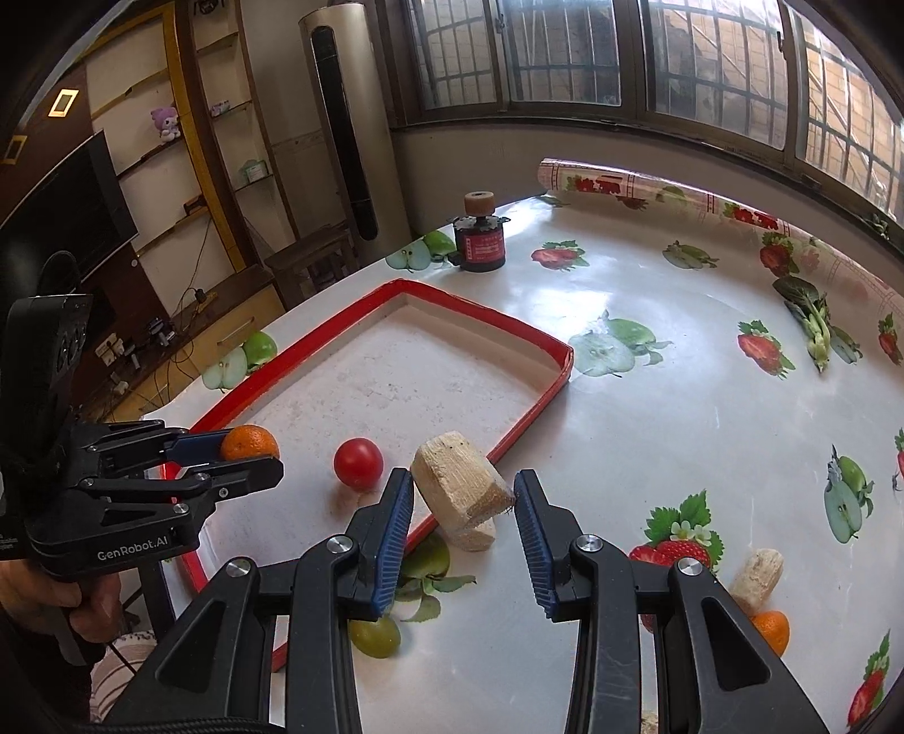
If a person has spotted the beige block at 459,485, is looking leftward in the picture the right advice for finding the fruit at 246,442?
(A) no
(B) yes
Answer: (B) yes
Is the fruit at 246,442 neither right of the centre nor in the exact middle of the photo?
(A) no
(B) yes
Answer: (B) yes
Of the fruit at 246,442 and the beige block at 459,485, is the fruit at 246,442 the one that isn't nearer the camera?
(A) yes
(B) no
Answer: (A) yes
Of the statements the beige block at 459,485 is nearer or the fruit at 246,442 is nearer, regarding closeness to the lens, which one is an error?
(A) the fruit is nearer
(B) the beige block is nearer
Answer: (A) the fruit is nearer
